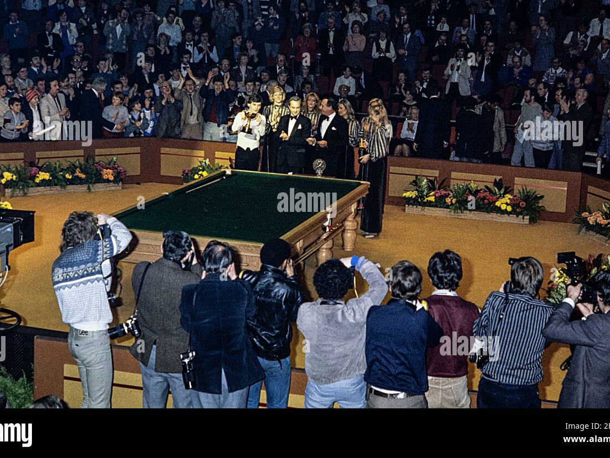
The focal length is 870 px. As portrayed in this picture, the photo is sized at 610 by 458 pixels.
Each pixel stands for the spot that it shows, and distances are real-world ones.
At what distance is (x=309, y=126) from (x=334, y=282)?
8.39 meters

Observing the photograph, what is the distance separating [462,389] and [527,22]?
15758mm

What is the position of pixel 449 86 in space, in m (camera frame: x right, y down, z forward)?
(3.03, -2.99, 18.27)

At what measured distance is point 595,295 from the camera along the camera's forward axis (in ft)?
18.1

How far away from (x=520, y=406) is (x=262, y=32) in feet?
50.8

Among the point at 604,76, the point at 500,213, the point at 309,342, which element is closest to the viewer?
the point at 309,342

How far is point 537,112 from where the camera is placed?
16.3m

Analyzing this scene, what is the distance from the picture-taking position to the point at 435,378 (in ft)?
19.0

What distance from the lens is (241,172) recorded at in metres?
12.9

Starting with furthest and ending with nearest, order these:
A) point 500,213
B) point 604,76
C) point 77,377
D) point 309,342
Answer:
point 604,76, point 500,213, point 77,377, point 309,342

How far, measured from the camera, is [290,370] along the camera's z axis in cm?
625

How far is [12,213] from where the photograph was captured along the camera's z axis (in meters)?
6.48

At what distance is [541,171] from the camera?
15.3 m

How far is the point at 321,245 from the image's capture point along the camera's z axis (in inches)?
416

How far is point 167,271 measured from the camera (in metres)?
5.97

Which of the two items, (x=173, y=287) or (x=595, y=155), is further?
(x=595, y=155)

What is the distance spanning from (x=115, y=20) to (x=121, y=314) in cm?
1171

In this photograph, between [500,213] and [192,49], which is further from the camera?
[192,49]

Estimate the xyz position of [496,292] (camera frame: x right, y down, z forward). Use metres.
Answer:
(1.28, 0.42, 5.80)

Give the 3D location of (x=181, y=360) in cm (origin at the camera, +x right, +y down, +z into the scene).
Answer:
(-85, 90, 598)

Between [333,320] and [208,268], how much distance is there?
0.90 meters

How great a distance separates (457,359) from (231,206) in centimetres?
524

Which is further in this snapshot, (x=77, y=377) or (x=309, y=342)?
(x=77, y=377)
